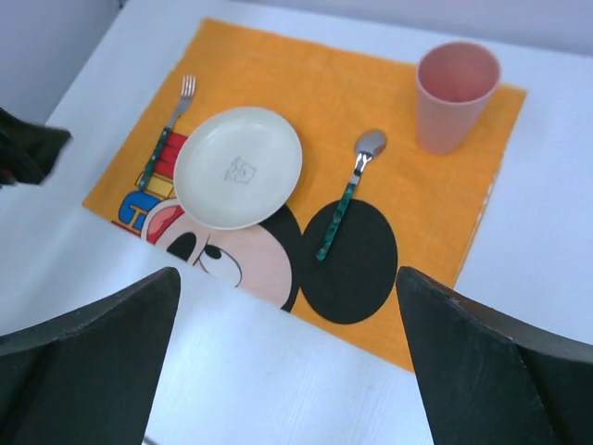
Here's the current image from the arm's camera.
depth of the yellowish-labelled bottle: not found
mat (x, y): column 278, row 74
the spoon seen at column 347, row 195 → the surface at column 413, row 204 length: 9 centimeters
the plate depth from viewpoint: 55 centimeters
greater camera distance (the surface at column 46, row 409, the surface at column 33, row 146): the surface at column 33, row 146
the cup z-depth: 46 centimeters
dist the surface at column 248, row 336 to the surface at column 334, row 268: 14 centimeters
